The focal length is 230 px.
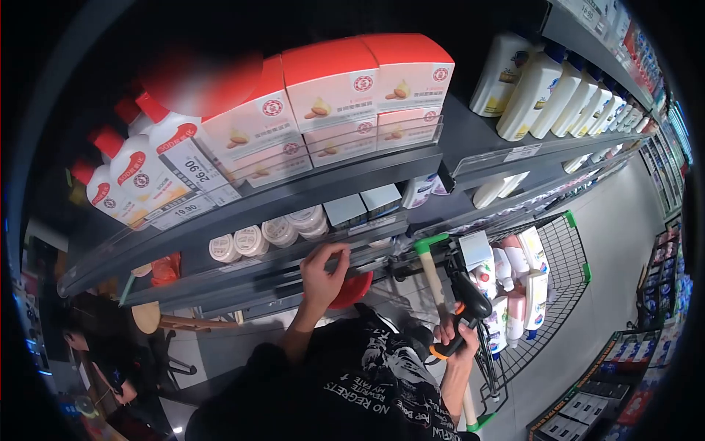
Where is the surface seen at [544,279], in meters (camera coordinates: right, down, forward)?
(0.654, 0.193, 0.547)

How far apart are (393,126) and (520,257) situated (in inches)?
29.38

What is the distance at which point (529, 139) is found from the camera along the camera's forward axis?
0.362m

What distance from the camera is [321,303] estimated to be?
35.6cm

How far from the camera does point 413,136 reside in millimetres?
223

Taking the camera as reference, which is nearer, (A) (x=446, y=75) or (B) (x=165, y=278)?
(A) (x=446, y=75)

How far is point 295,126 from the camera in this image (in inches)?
6.50

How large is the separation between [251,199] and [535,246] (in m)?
0.887

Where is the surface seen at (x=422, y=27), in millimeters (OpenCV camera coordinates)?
(165, -468, 366)

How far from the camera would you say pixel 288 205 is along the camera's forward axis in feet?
0.760

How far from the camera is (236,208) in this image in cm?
22.3

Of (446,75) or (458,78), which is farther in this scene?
(458,78)

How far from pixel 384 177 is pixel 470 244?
349 mm

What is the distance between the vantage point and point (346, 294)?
3.792 ft

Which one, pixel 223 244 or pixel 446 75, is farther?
pixel 223 244

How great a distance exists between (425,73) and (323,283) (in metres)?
0.315

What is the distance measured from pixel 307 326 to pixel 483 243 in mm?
423

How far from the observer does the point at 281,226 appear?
1.395 feet

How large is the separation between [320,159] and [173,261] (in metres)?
0.500

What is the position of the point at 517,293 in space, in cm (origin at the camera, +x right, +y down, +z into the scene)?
(59.6, 25.6, 63.3)

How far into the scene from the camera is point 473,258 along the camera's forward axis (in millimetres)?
475
